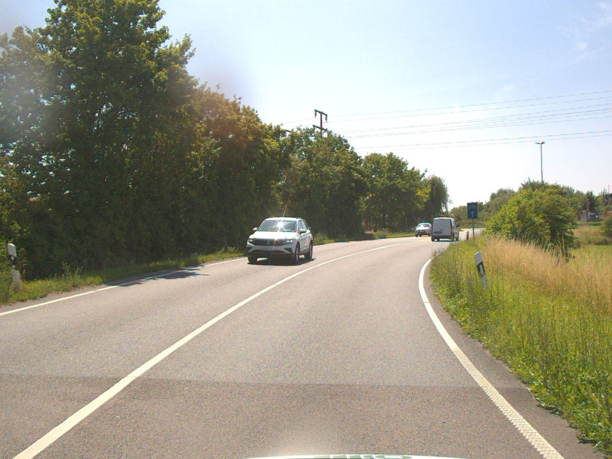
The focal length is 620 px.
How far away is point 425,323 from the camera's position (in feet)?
32.0

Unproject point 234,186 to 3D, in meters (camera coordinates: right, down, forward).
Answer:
(-3.60, -2.04, 31.15)

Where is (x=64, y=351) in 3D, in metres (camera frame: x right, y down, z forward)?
(-2.88, 1.38, 7.49)

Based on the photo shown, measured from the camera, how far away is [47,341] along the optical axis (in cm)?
806

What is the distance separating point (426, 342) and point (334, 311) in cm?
298

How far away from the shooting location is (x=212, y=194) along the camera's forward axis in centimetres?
2894

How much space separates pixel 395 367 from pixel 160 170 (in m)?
18.9

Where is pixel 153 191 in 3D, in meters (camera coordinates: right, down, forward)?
(-5.75, -1.36, 23.59)

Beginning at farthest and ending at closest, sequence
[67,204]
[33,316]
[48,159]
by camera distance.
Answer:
1. [48,159]
2. [67,204]
3. [33,316]

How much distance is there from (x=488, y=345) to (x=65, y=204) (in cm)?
1404

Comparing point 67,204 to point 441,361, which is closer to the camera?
point 441,361

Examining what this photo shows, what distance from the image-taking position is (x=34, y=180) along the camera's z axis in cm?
1807

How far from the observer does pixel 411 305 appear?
11.8 meters

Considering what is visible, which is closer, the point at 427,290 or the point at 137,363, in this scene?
the point at 137,363

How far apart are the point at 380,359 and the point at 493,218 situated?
80.5 ft

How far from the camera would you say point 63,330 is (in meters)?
8.87

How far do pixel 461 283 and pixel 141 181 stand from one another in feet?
47.4

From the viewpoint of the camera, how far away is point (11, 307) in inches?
430

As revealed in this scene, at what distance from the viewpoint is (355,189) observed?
55.4 metres

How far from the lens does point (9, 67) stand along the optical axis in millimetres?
18380

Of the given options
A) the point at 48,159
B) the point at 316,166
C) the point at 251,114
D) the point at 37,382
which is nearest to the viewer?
the point at 37,382

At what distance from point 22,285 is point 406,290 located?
8321 millimetres

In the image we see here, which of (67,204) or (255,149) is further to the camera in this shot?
(255,149)
